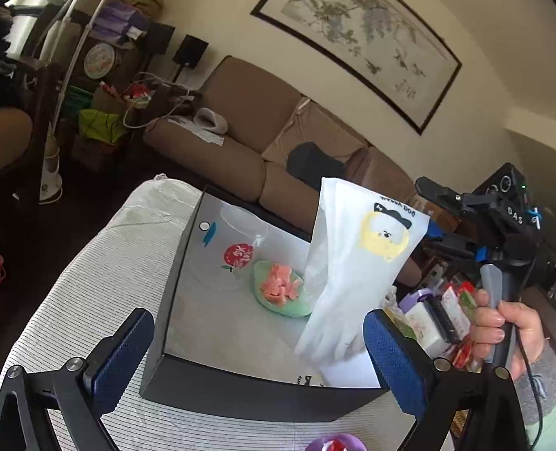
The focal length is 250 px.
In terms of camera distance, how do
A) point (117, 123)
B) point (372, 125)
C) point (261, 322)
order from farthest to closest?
point (372, 125)
point (117, 123)
point (261, 322)

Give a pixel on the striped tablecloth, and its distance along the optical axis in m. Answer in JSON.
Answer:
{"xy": [68, 301], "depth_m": 0.212}

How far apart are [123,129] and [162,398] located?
120.7cm

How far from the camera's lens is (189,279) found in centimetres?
36.9

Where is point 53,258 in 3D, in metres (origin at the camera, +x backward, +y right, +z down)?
(-0.582, -0.741, 0.099)

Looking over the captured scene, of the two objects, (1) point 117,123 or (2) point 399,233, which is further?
(1) point 117,123

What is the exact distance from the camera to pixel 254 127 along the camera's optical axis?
1.453 m

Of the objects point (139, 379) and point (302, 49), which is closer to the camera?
point (139, 379)

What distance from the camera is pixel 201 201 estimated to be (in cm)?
37.6

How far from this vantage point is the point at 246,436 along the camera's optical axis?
21.0cm

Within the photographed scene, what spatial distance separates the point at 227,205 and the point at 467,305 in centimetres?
83.2

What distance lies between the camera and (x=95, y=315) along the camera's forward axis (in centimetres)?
22.6

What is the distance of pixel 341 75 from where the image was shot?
1.582 m

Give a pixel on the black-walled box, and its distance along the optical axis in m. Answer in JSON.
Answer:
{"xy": [260, 395], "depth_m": 0.187}

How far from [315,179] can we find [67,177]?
1343 millimetres

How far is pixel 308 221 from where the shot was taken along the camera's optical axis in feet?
3.870

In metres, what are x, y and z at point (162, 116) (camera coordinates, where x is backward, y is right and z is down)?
(-0.989, -0.517, -0.508)

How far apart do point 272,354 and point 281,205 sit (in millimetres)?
849

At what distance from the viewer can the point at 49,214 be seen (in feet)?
2.235
